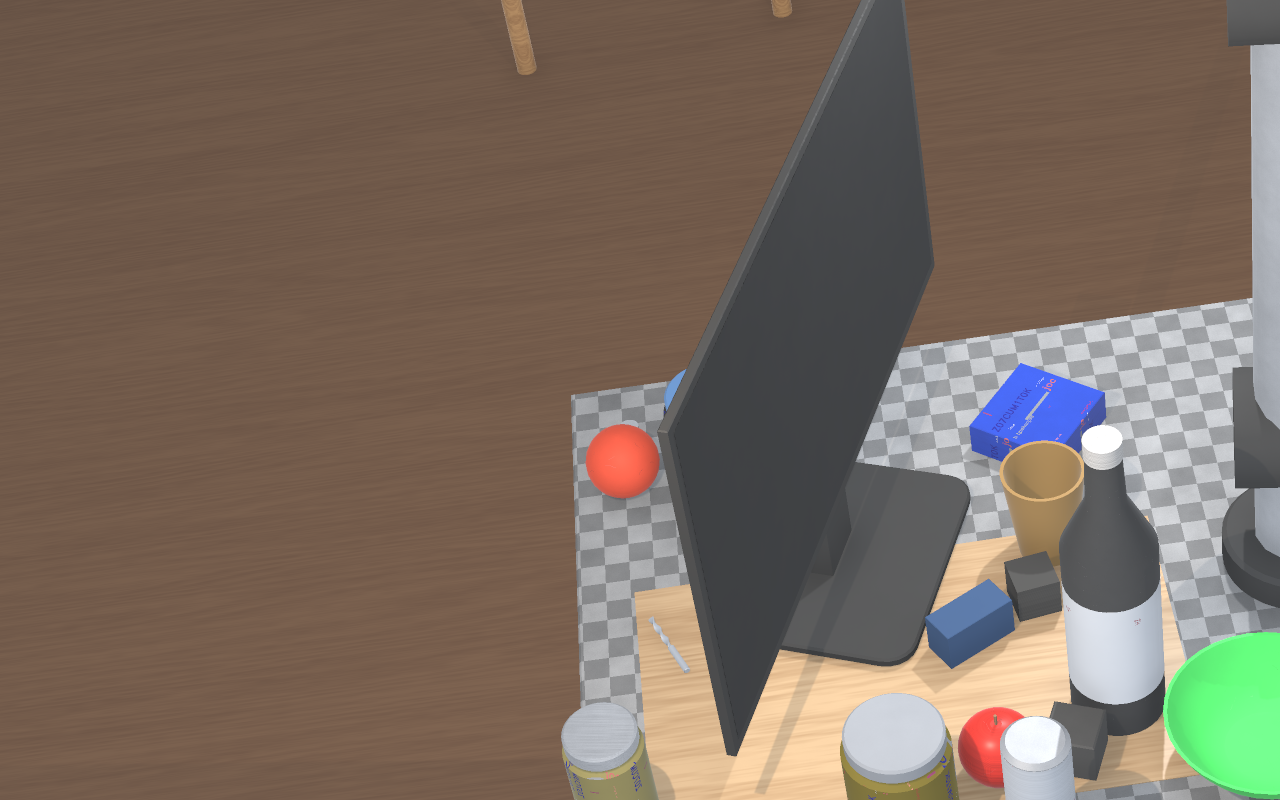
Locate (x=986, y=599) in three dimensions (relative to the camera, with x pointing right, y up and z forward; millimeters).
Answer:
(288, -166, 2343)

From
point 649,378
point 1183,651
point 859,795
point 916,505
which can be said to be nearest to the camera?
point 859,795

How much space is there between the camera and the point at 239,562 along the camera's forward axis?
136.14 inches

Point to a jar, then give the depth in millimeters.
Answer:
(897,751), 2149 millimeters

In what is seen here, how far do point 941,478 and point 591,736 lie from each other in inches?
19.10

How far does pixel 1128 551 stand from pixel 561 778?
1142 millimetres

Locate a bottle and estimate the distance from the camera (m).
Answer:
[1112,595], 2.152 m

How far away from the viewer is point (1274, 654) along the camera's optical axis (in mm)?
2262

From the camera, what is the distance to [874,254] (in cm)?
238.3

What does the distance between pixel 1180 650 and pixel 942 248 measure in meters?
1.41

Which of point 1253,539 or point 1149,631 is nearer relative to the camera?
point 1149,631

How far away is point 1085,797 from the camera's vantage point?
2.23 m

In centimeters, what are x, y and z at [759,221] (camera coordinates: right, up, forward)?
(8.9, 13.3, 210.1)

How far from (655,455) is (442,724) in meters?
0.80

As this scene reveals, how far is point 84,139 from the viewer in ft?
13.57

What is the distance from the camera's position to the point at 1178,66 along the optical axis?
3.86m

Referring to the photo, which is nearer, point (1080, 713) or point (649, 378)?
point (1080, 713)

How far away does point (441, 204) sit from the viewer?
3.90m

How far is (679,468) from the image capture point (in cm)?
198.9
